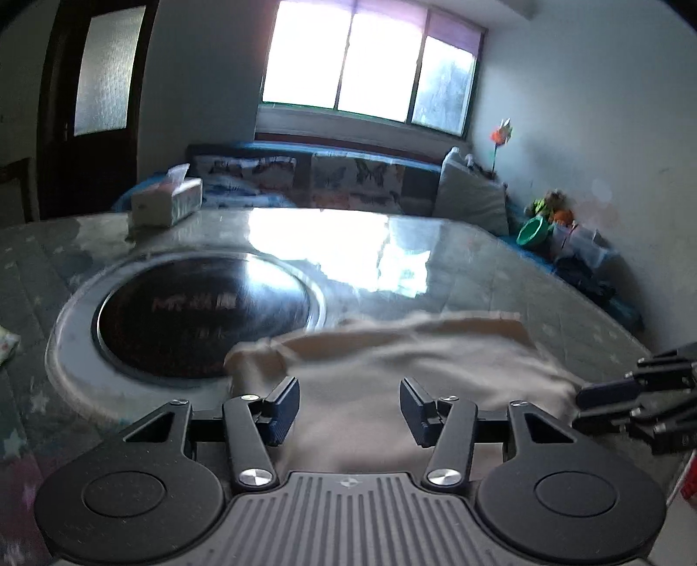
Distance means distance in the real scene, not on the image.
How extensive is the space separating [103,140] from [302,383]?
2.394 metres

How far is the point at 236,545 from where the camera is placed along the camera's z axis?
0.130 ft

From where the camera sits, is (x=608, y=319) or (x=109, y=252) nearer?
(x=109, y=252)

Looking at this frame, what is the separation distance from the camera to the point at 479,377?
220 mm

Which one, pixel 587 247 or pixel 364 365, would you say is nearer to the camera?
pixel 364 365

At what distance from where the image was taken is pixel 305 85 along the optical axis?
7.374 ft

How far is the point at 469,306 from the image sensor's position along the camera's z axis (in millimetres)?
370

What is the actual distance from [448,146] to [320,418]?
10.480 ft

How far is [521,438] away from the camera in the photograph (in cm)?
6.9

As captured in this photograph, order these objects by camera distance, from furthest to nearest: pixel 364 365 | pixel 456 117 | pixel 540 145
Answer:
1. pixel 456 117
2. pixel 540 145
3. pixel 364 365

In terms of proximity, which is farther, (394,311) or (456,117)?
(456,117)

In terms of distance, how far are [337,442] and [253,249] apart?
329 millimetres

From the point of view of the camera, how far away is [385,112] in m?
2.560

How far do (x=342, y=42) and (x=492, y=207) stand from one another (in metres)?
1.897

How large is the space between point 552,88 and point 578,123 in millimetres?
417

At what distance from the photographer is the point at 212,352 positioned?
9.39 inches

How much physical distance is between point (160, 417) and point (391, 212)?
202.2 centimetres

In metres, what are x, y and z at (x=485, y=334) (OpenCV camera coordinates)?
(0.124, 0.026, 0.278)

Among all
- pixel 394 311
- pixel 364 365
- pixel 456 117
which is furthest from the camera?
pixel 456 117

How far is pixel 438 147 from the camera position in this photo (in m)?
2.733

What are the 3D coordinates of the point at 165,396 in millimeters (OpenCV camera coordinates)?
(-125, 62, 190)

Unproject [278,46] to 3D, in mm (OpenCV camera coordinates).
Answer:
(-591, -2145, 1992)

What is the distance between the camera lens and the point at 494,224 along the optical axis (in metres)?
2.092
